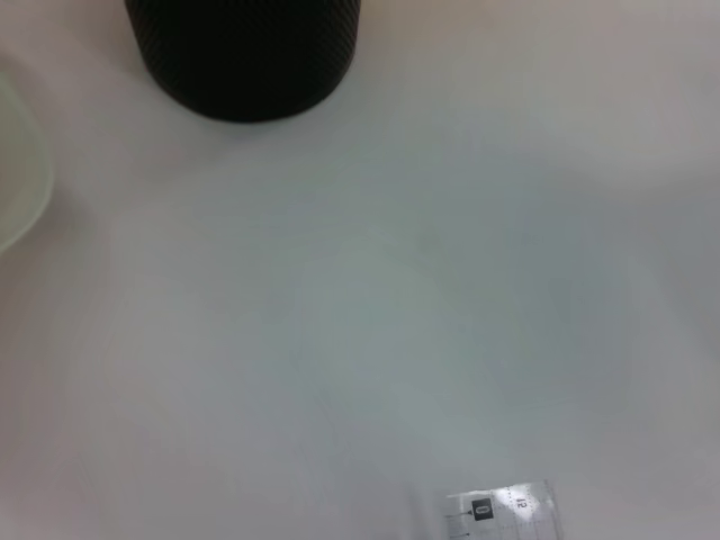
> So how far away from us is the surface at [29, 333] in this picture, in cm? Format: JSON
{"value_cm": 21.0}
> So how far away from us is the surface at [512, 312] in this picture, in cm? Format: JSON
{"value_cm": 22.5}
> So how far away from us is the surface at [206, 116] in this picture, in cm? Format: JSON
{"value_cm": 24.1}
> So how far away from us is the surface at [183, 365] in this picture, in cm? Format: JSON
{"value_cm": 21.0}
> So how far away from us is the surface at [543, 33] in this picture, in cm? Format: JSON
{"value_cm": 26.7}
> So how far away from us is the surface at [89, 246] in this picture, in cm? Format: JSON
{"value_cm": 22.1}
